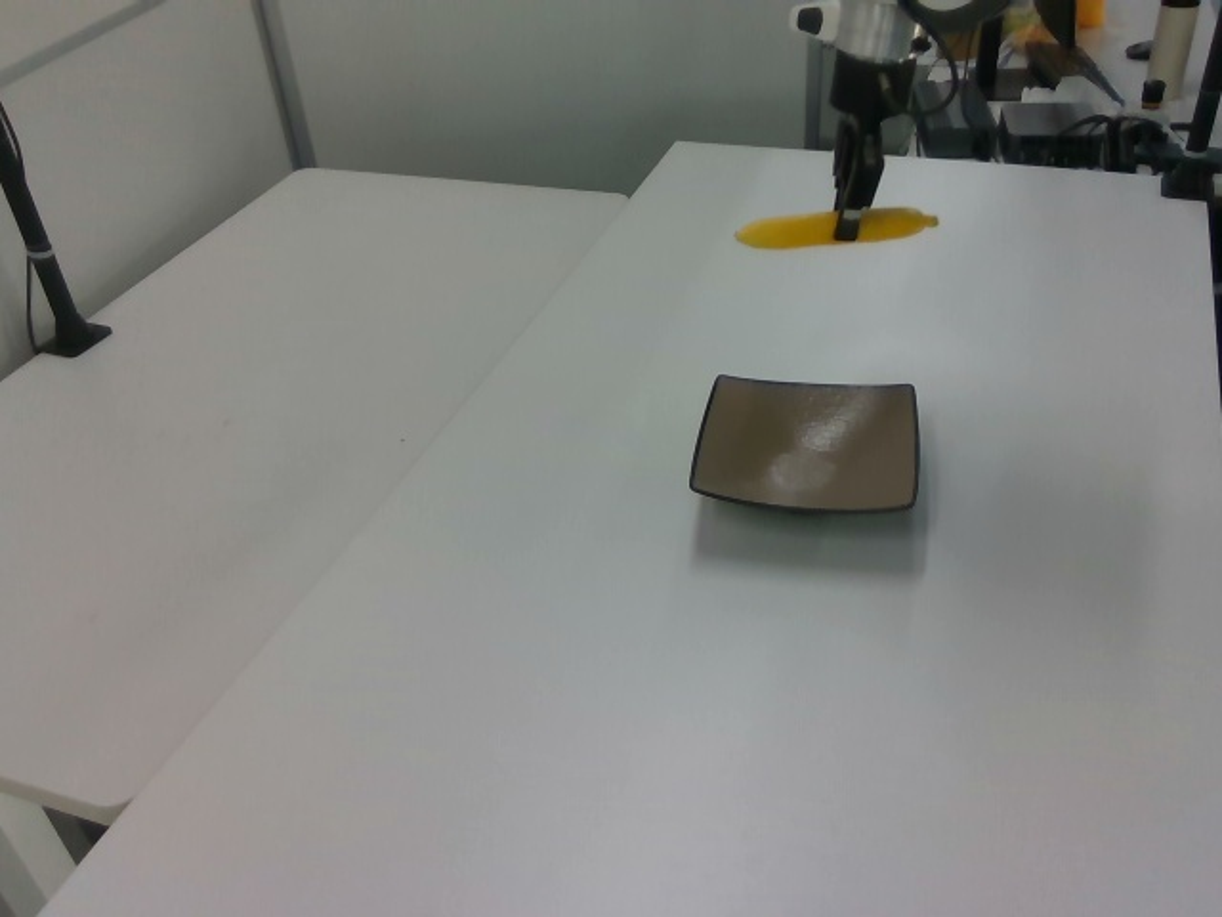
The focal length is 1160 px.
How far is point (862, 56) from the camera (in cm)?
107.4
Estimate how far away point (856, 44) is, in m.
1.060
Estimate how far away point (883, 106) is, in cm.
108.8
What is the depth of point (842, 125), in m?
1.147
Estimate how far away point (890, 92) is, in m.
1.082
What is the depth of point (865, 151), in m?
1.098
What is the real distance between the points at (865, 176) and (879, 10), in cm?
14.8
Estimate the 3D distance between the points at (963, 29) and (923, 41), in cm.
12.8
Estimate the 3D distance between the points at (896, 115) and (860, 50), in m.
0.075
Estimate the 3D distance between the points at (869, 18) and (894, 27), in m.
0.024
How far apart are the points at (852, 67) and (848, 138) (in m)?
0.070
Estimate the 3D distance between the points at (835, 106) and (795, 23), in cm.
8.8
